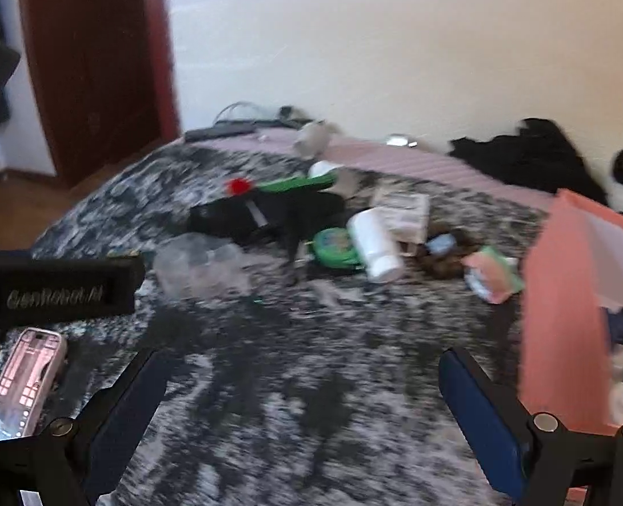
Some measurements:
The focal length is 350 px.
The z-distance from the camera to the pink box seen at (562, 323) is 239 mm.
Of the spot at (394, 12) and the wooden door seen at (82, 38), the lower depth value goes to the spot at (394, 12).
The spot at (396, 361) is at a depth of 303 mm.
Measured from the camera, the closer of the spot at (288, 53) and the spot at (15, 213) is the spot at (288, 53).
